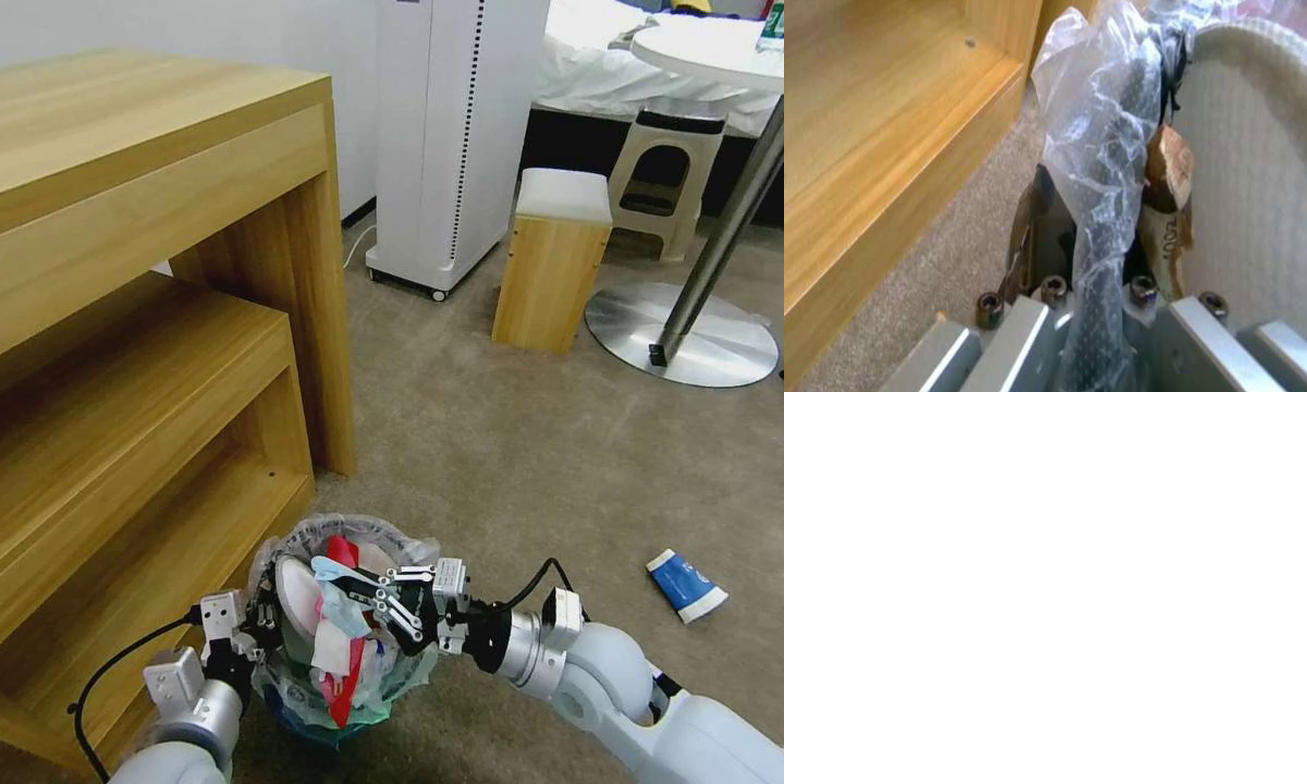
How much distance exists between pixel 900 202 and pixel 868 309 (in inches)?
3.91

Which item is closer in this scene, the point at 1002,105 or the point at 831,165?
the point at 831,165

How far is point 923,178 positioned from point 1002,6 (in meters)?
0.213

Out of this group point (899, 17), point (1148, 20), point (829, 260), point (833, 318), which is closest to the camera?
point (1148, 20)

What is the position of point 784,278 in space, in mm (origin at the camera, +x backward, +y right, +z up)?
(-250, -205, -49)

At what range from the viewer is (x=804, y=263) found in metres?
0.260

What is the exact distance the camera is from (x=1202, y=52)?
0.130 m

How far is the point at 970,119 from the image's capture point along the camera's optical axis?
1.283 ft

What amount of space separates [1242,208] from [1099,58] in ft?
0.220

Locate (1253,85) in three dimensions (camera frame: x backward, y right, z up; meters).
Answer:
(-0.112, 0.073, 0.029)

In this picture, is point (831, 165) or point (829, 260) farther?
point (831, 165)

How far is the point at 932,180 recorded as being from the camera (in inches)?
14.50

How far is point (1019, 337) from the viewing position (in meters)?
0.081

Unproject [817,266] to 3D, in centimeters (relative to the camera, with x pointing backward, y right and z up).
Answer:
(-26.2, -18.7, -4.3)

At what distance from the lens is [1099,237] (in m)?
0.109

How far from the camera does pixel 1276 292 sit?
0.350ft

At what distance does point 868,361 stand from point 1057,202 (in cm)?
29.3

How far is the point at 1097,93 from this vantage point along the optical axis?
4.62 inches

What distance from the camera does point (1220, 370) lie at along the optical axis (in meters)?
0.069

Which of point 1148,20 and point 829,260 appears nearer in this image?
point 1148,20

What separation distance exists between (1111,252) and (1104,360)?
0.085 ft

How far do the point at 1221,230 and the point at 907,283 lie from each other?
0.338 metres

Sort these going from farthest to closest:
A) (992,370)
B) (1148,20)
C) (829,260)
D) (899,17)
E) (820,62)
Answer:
1. (899,17)
2. (820,62)
3. (829,260)
4. (1148,20)
5. (992,370)
